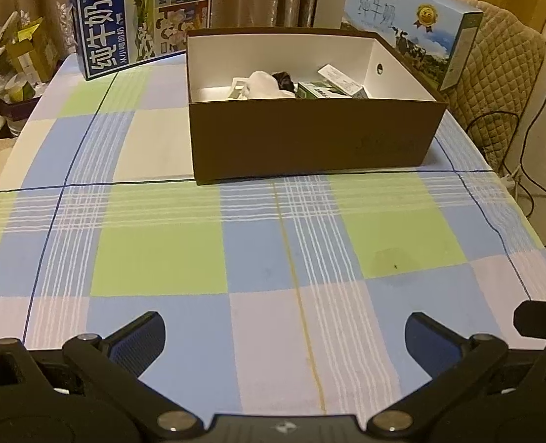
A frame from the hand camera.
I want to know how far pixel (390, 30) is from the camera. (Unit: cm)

Approximately 67.1 cm.

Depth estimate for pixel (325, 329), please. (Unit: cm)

Its depth is about 34.9 cm.

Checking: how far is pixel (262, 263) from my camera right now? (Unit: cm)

The camera is 39.7 cm from pixel (262, 263).

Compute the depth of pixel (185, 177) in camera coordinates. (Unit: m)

It's roughly 0.477 m from the lens.

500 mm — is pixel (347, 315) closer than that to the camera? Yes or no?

Yes.

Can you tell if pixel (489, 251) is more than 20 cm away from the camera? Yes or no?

Yes.

